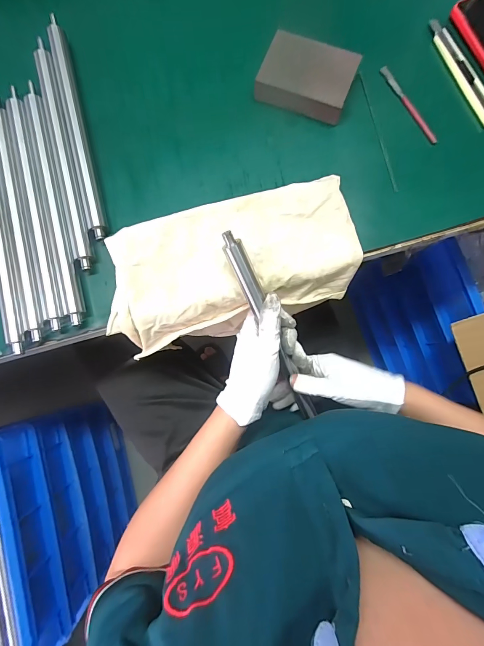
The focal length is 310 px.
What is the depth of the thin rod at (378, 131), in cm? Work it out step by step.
Opposite edges: (359, 70), (397, 191)
True span ~ 13.9 cm
Span in pixels = sqrt((397 - 359)**2 + (191 - 70)**2) = 127 px
Distance from the camera = focal length * true span / span in pixels = 310 * 13.9 / 127 = 33.9 cm
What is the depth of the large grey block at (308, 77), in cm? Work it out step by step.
Opposite edges: (262, 62), (349, 91)
True span ~ 9.9 cm
Span in pixels = sqrt((349 - 262)**2 + (91 - 62)**2) = 92 px
Distance from the camera = focal length * true span / span in pixels = 310 * 9.9 / 92 = 33.4 cm
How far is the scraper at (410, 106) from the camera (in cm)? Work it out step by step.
Opposite edges: (381, 67), (435, 144)
True span ~ 10.4 cm
Span in pixels = sqrt((435 - 381)**2 + (144 - 67)**2) = 94 px
Distance from the camera = focal length * true span / span in pixels = 310 * 10.4 / 94 = 34.3 cm
